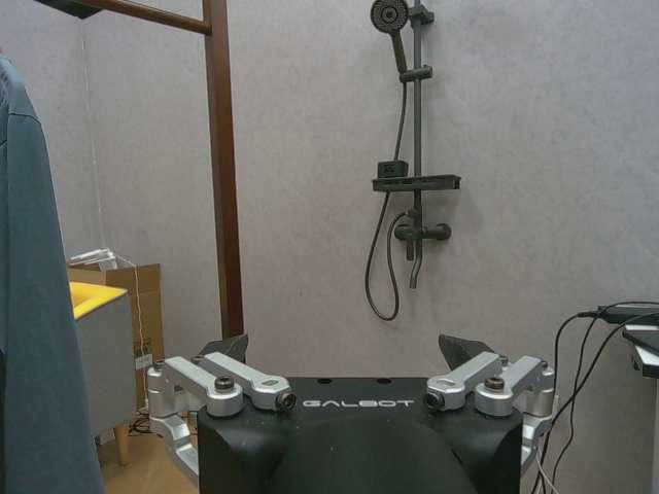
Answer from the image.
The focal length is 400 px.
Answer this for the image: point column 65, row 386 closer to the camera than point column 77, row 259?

yes

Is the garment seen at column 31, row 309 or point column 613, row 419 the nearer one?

garment seen at column 31, row 309

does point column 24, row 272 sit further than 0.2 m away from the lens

yes

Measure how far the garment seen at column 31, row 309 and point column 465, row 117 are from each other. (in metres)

1.27

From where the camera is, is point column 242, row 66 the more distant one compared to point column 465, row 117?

yes

